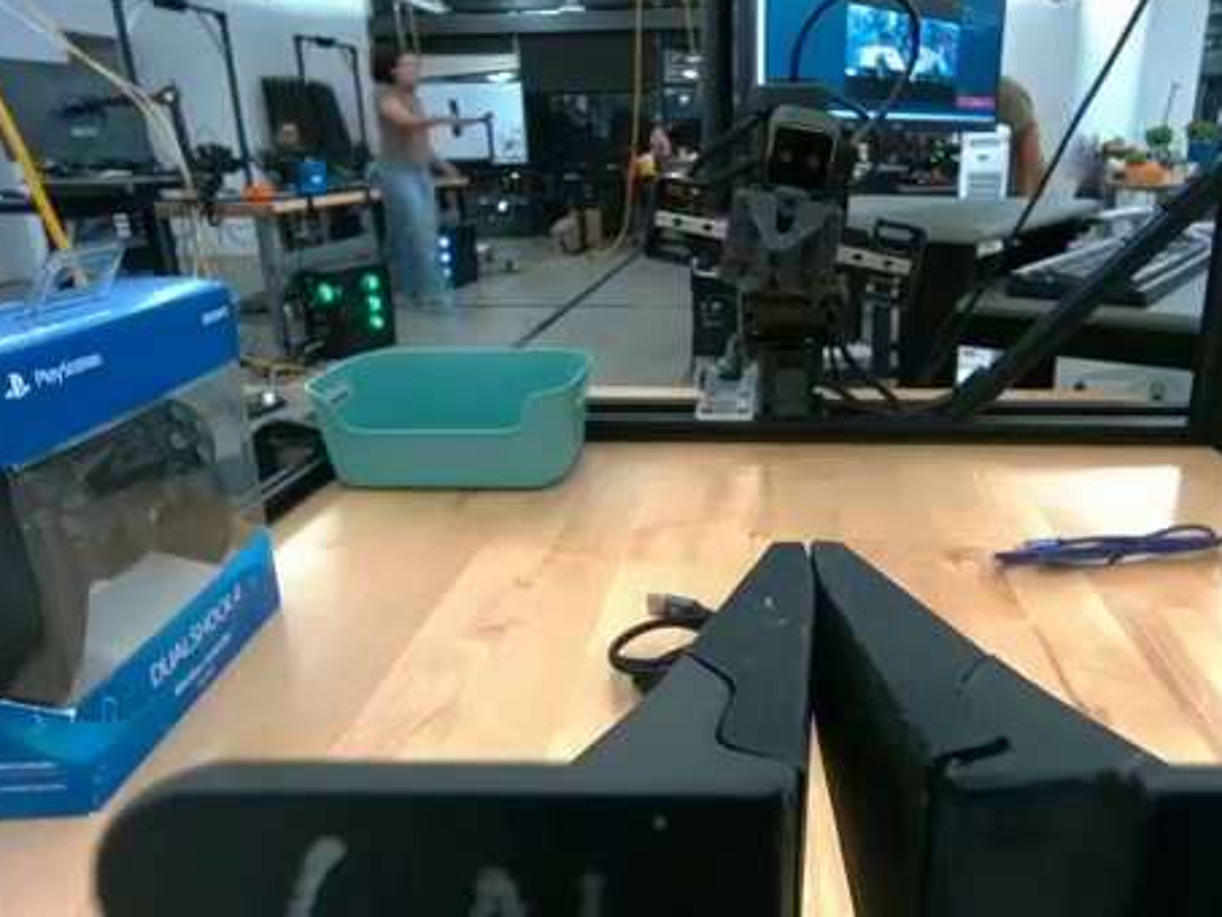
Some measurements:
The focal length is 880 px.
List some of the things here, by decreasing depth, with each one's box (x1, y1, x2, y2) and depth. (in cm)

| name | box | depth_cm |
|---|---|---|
| black computer tower | [437, 224, 480, 289] | 553.1 |
| black computer tower | [294, 264, 397, 359] | 464.2 |
| teal plastic basket | [308, 348, 591, 488] | 75.1 |

